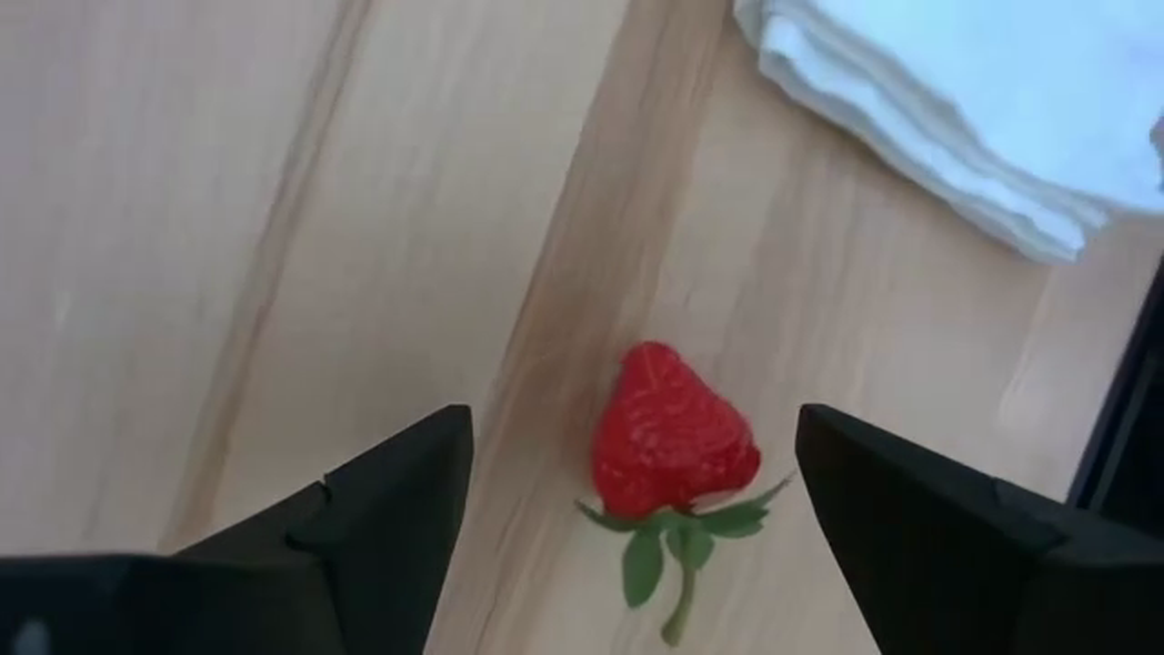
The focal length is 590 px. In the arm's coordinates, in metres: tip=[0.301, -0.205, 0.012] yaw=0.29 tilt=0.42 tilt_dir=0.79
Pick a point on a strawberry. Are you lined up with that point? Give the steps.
Strawberry: at (673, 437)
Going straight down, the gripper lands at: (641, 436)
Error right in the image ~ 0.002 m
Error up in the image ~ 0.001 m
Image right, in the arm's axes = (cos(yaw), sin(yaw)) = (cos(0.29), sin(0.29)) = (0.958, 0.286)
Image up, in the arm's axes = (-sin(yaw), cos(yaw)) = (-0.286, 0.958)
Move = error right * image right + error up * image up = 0.002 * (0.958, 0.286) + 0.001 * (-0.286, 0.958) = (0.002, 0.002) m
Target = tip + move = (0.301, -0.205) + (0.002, 0.002) = (0.303, -0.203) m
Distance to move = sqrt(0.002**2 + 0.002**2) = 0.003 m
Lined up (within 0.02 m)? 0.003 < 0.02, so yes
